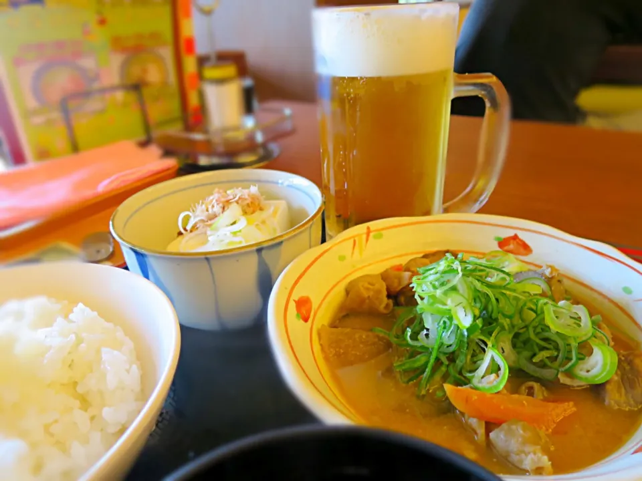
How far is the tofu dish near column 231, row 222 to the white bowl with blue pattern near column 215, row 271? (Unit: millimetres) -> 43 millimeters
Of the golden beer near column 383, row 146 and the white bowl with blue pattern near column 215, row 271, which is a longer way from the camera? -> the golden beer
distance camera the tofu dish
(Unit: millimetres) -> 300 millimeters
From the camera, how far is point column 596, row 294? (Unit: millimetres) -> 287 millimeters
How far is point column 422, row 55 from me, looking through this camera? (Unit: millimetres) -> 309 millimeters
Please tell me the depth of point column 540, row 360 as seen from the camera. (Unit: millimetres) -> 254 millimeters
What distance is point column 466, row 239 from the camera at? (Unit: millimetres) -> 322 millimeters
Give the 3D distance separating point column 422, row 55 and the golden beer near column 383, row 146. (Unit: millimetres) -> 51 millimeters
